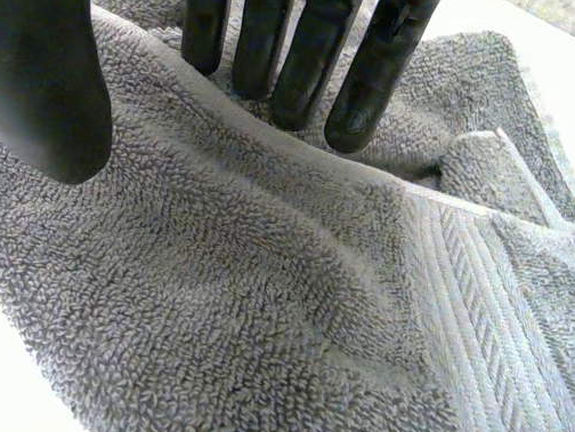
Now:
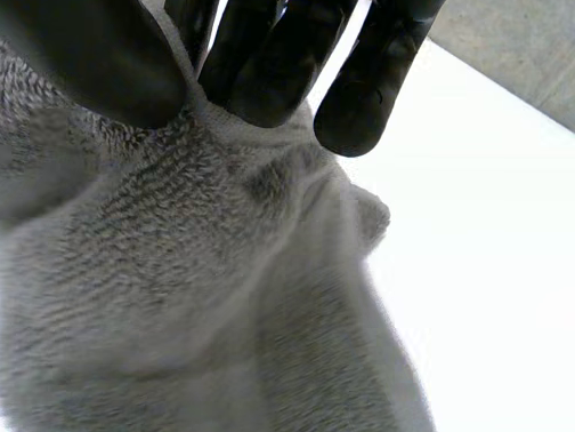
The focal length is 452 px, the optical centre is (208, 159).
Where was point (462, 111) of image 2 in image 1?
out of view
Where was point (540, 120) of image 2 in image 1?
out of view
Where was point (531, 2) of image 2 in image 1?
out of view
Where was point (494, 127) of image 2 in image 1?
out of view
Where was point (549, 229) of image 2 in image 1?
out of view
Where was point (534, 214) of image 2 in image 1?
out of view
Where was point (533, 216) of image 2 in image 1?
out of view
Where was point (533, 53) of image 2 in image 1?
out of view
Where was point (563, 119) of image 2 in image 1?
out of view
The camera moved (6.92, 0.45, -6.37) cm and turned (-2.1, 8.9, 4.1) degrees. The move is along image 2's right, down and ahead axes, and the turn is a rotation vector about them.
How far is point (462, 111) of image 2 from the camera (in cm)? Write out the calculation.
In image 1: out of view, so can't triangulate
Depth ~ 52.0 cm
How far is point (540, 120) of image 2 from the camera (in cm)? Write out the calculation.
In image 1: out of view, so can't triangulate
Depth ~ 56.0 cm
